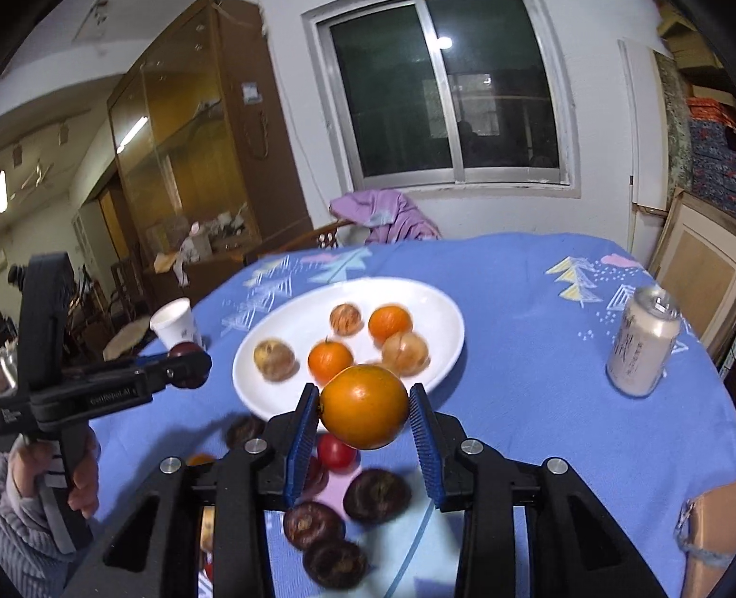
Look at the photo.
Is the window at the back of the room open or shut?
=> The window looks shut.
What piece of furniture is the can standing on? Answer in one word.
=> Table
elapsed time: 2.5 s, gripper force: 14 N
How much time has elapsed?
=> The elapsed time is 2.5 s.
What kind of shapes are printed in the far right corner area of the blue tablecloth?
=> There are tree-like shapes made of triangles, some of them yellow and white.
How far off is the orange fruit at pixel (364, 406) from whoever took this picture? Report lengths in inches.
=> 4.1 inches
What's nearer the camera in this picture, point (589, 142) or point (171, 422)?
=> Point (171, 422)
